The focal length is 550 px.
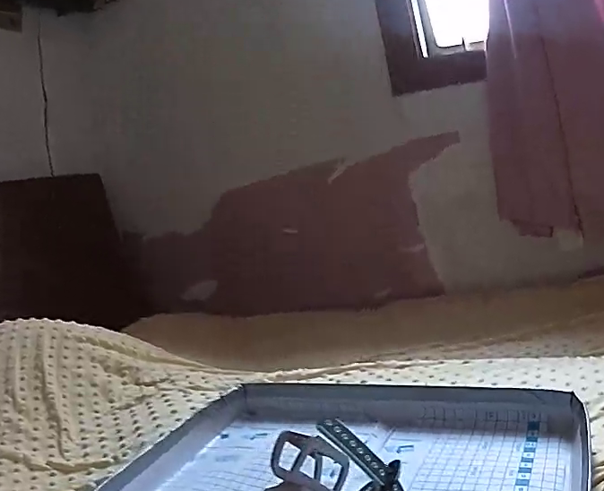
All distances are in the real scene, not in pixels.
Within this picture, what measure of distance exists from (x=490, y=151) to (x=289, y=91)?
51.4cm

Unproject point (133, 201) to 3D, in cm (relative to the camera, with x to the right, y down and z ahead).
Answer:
(-48.7, -14.3, 155.9)

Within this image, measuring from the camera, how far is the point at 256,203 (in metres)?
1.429

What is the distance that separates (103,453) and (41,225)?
0.909 m

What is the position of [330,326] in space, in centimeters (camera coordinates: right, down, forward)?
(6.2, 17.8, 120.2)

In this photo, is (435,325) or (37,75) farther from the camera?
(37,75)

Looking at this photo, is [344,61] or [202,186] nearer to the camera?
[344,61]

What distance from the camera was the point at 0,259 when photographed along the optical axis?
3.718 feet

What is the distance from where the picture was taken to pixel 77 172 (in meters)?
1.458

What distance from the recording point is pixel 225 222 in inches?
57.78

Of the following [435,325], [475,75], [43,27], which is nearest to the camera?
[435,325]

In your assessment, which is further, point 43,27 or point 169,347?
point 43,27

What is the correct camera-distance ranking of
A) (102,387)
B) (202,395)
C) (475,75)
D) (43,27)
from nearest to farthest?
1. (202,395)
2. (102,387)
3. (475,75)
4. (43,27)

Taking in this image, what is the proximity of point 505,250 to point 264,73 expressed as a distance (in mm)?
743

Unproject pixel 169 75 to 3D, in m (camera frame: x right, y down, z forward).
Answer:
(-0.374, -0.488, 1.480)

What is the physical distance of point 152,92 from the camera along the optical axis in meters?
1.503

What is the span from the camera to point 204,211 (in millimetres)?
1486

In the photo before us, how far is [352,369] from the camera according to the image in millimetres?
665

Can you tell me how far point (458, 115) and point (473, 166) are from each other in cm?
12.5

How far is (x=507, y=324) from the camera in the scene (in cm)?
98.7

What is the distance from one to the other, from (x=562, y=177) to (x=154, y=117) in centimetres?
107.2

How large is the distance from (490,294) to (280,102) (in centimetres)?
69.6

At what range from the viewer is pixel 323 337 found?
1126mm
